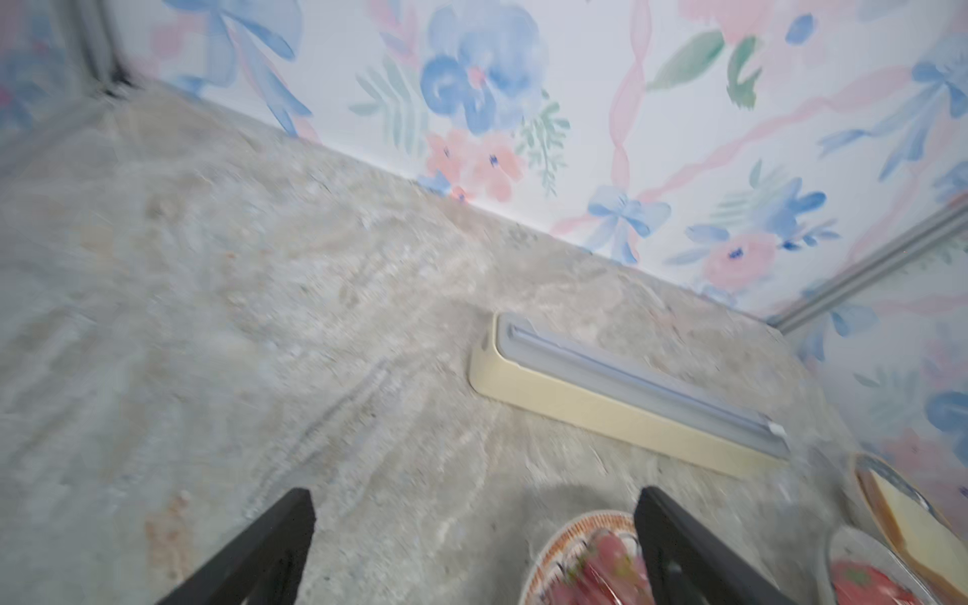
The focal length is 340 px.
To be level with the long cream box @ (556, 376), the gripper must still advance 0.167 metres.
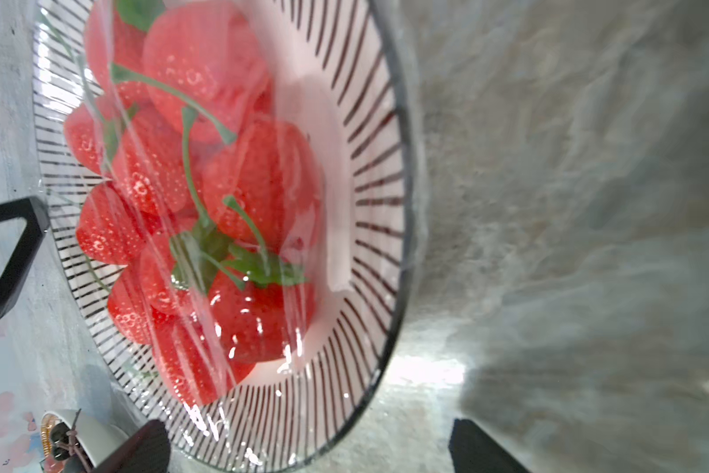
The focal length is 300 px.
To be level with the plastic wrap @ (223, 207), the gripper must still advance 0.035 metres.
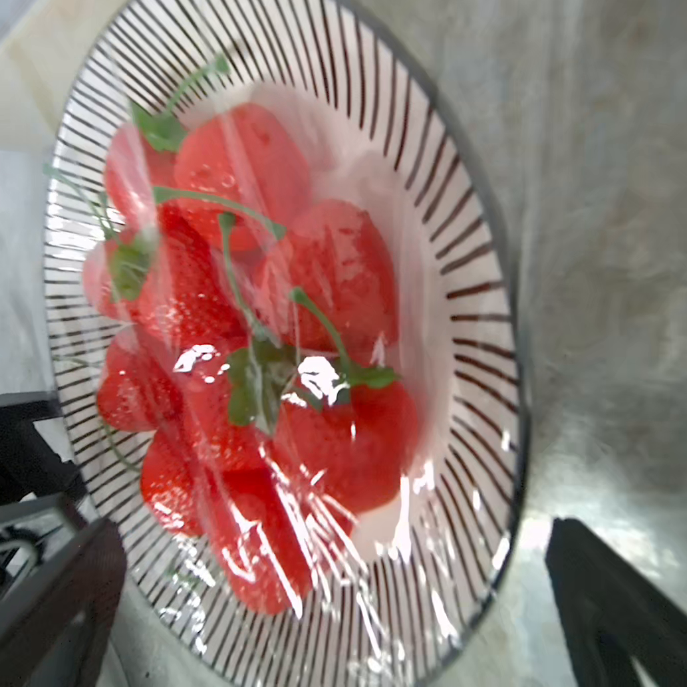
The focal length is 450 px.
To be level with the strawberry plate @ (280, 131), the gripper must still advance 0.079 metres.
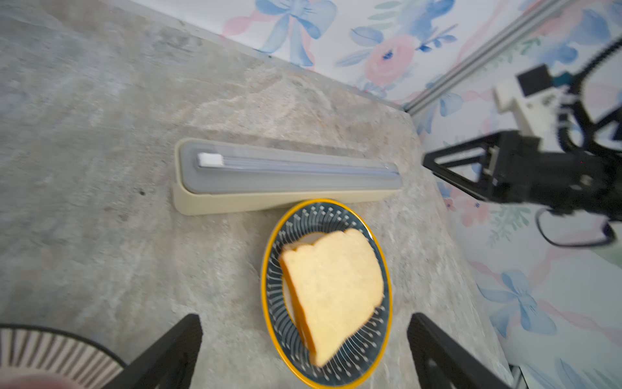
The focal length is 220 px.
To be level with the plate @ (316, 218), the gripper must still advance 0.197 metres.
